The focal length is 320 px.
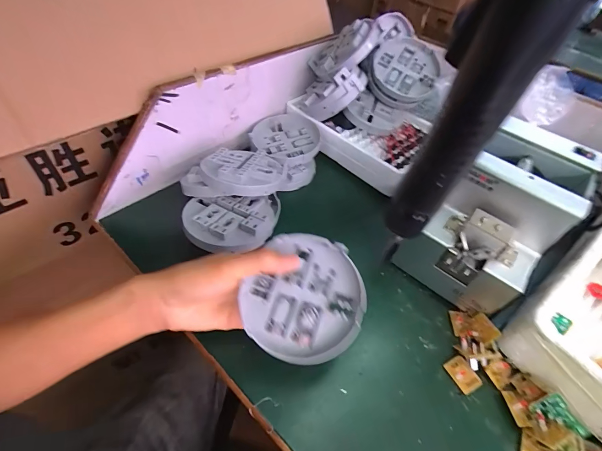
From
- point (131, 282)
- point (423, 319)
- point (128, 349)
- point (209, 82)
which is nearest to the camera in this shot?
point (131, 282)

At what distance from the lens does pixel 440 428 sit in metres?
0.297

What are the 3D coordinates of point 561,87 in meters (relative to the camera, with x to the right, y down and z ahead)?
(0.354, -0.188, 0.432)

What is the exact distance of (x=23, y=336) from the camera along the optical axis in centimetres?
27.1

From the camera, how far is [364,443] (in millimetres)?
303

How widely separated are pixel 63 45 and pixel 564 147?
507 mm

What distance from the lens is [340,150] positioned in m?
0.485

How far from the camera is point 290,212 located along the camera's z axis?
0.441 metres

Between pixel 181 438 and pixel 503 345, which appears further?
pixel 181 438

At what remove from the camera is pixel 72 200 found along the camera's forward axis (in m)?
0.434

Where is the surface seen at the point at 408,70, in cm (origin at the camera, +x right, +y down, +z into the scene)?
(16.7, -24.1, 49.3)

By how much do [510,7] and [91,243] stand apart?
55.6cm

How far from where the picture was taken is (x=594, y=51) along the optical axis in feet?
3.941

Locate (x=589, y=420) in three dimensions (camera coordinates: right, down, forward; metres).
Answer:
(0.260, 0.176, 0.286)

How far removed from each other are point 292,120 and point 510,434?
1.533 ft

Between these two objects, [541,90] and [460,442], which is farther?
[541,90]

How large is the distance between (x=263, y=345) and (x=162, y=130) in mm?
283

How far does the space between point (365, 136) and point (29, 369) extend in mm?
493

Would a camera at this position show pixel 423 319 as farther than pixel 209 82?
No

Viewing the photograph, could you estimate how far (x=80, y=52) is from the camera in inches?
10.93

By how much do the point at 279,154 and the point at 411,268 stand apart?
0.241 meters

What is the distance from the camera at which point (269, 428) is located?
0.279 metres

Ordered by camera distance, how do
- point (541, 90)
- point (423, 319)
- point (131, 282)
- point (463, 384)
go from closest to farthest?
point (131, 282) < point (463, 384) < point (423, 319) < point (541, 90)
